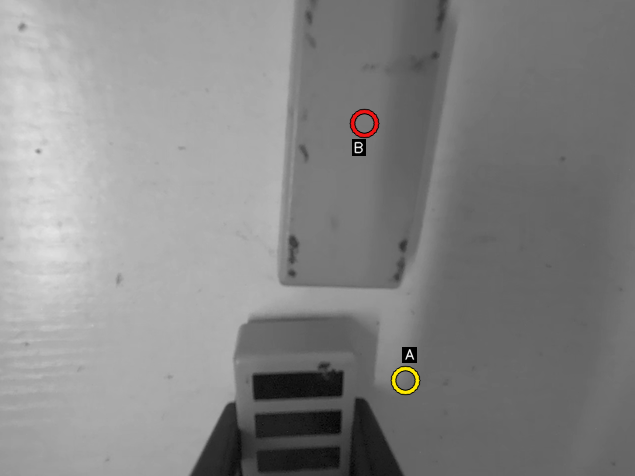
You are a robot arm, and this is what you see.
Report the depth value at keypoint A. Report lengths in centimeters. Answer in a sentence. Seen from the camera, keypoint A lies at a depth of 11.1 cm.
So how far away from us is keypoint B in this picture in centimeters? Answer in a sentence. The photo places keypoint B at a depth of 6.9 cm.
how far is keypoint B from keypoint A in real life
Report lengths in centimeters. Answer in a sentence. From keypoint A to keypoint B it is 7.9 cm.
